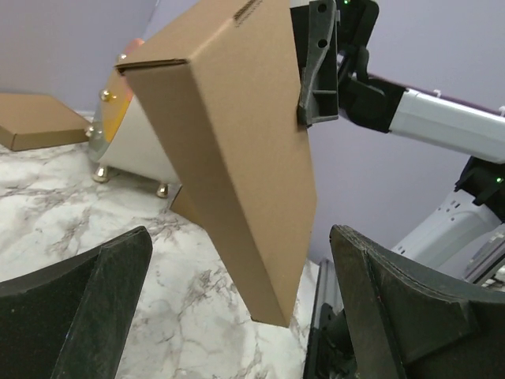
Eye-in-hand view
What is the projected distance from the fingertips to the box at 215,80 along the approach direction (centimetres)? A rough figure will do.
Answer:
2cm
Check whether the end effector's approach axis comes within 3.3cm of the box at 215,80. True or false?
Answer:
false
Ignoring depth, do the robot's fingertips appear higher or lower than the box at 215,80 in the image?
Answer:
lower
